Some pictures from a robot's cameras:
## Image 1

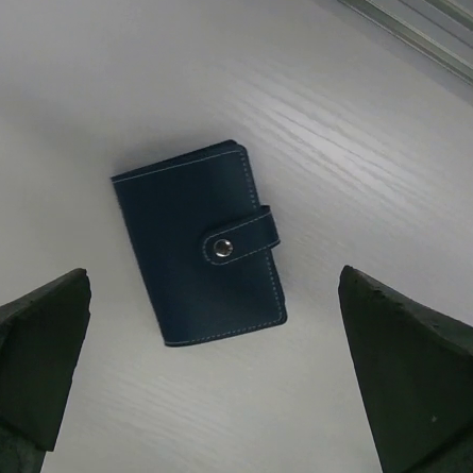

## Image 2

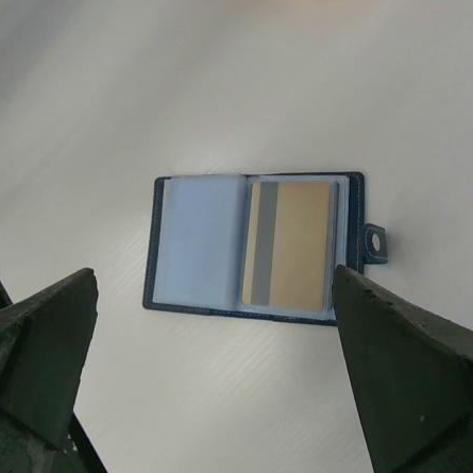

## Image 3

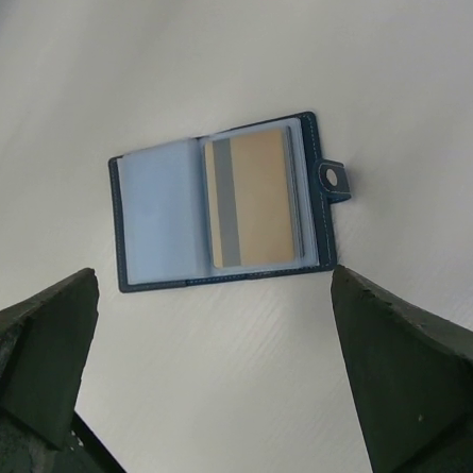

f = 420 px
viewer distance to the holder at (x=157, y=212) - 0.297 m
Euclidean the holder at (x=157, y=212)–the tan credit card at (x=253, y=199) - 0.072 m
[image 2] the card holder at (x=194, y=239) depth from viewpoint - 0.307 m
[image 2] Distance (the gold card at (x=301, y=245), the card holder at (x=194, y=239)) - 0.078 m
